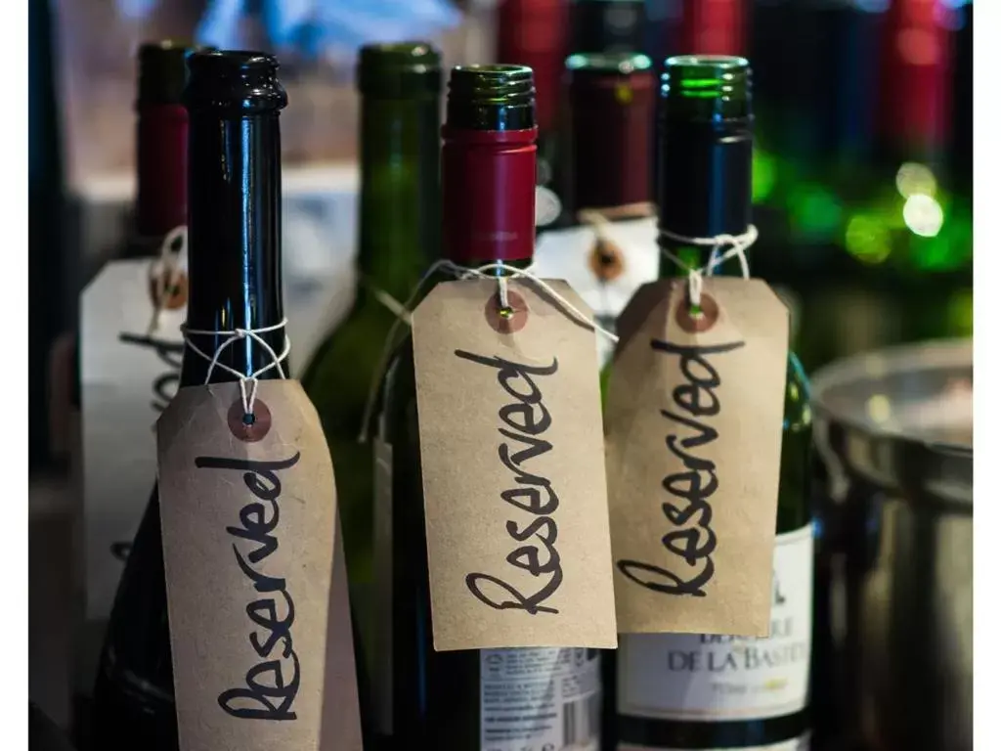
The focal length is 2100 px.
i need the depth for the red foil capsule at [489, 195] 0.650 m
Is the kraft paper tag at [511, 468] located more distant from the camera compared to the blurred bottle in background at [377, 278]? no
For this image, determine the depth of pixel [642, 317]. 0.684 m
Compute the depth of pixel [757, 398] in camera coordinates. 0.673 m
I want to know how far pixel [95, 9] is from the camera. 0.942 m
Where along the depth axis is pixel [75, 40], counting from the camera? 0.950 m
